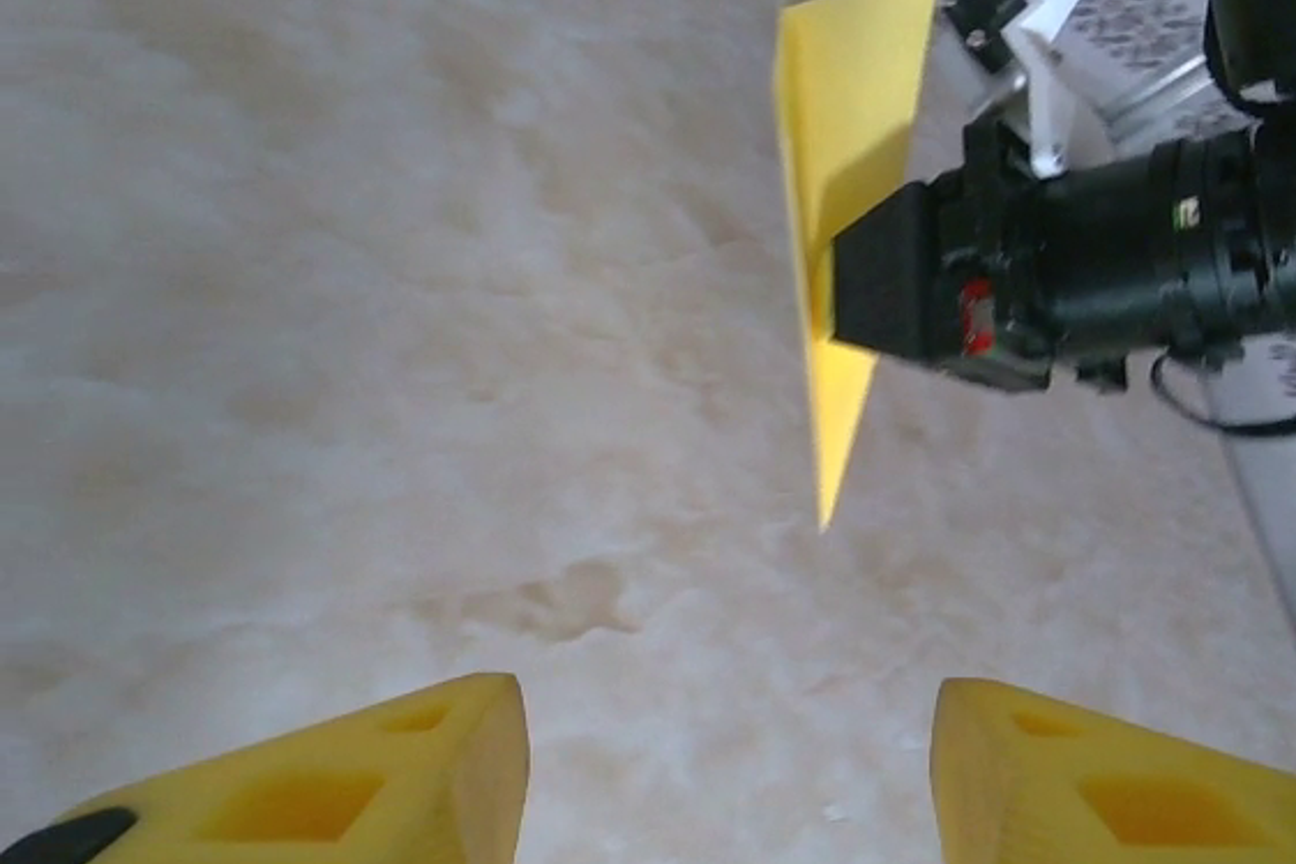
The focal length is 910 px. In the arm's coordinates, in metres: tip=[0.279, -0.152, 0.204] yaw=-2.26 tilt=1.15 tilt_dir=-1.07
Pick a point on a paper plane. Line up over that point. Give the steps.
Paper plane: pixel (845, 107)
Where the gripper would land: (234, 845)
Gap right in the image ~ 0.103 m
Gap up in the image ~ 0.225 m
Image right, in the arm's axes = (cos(yaw), sin(yaw)) = (cos(-2.26), sin(-2.26)) = (-0.636, -0.772)
Image up, in the arm's axes = (-sin(yaw), cos(yaw)) = (0.772, -0.636)
Move = gap right * image right + gap up * image up = 0.103 * (-0.636, -0.772) + 0.225 * (0.772, -0.636) = (0.108, -0.223) m
Target = tip + move = (0.279, -0.152) + (0.108, -0.223) = (0.387, -0.375) m
Distance to move = sqrt(0.108**2 + (-0.223)**2) = 0.248 m
Lined up to begin with (within 0.02 m)? 0.248 >= 0.02, so no
